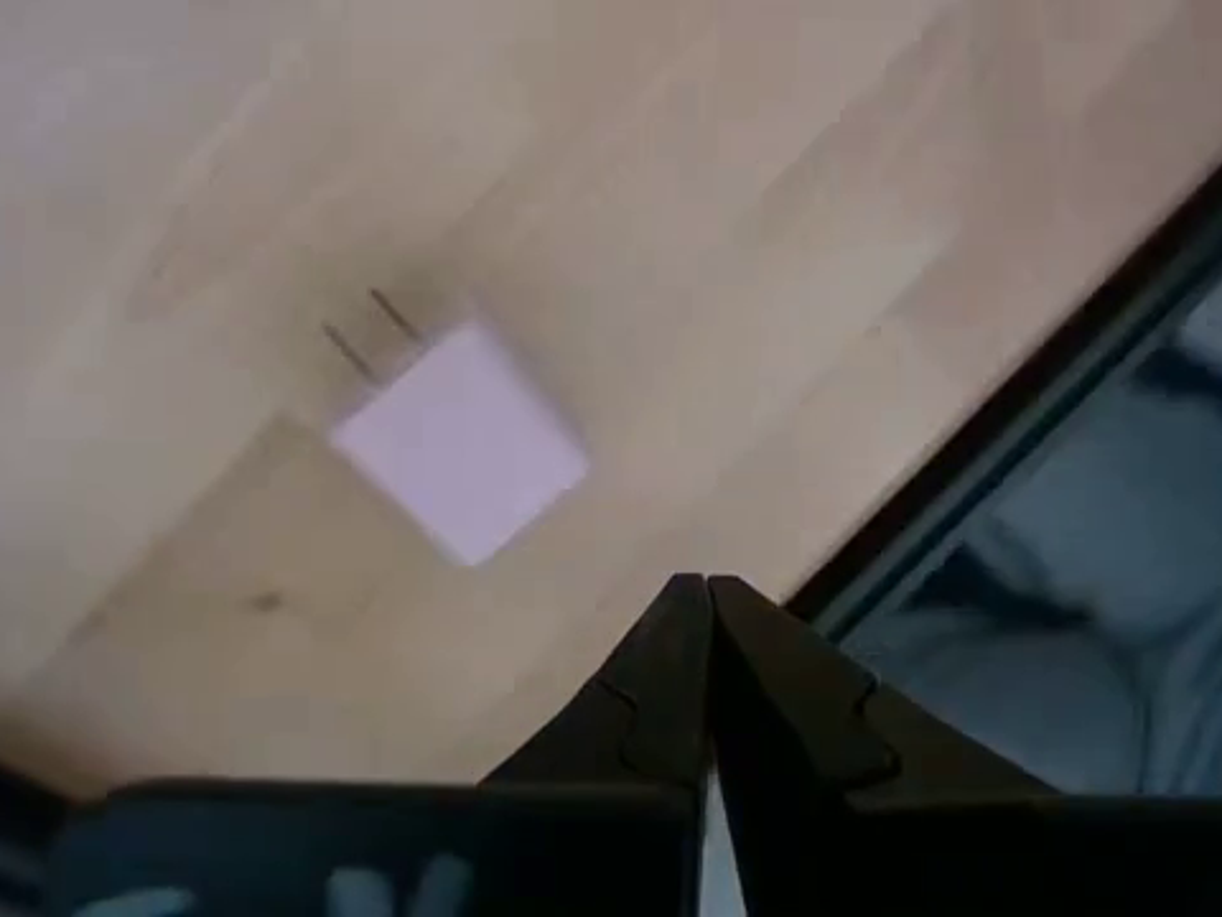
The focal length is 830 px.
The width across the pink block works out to 0.037 m.
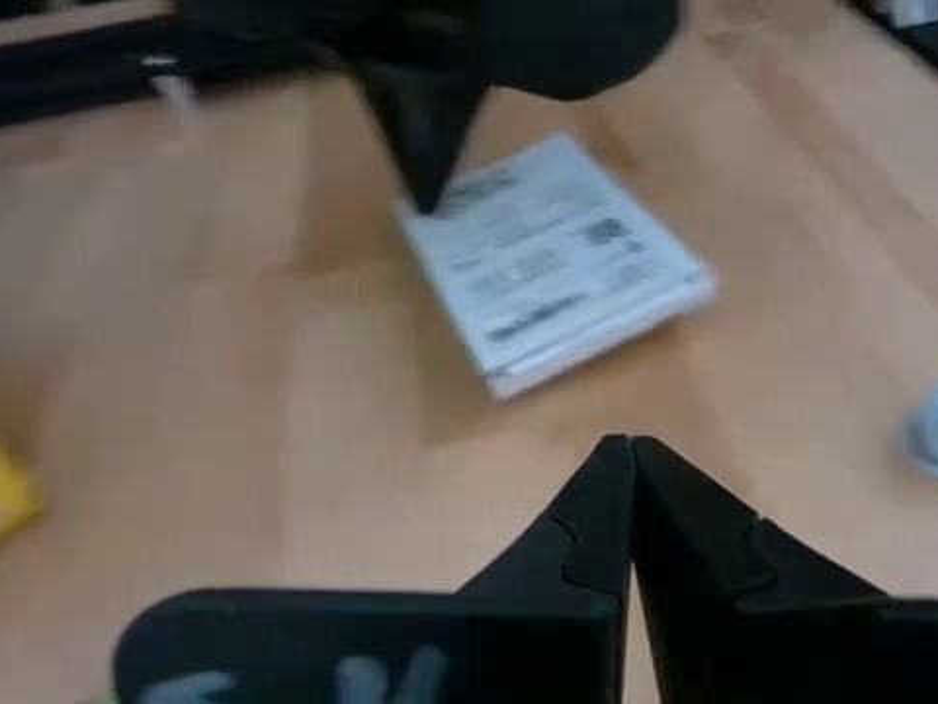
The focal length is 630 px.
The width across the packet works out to 0.086 m.
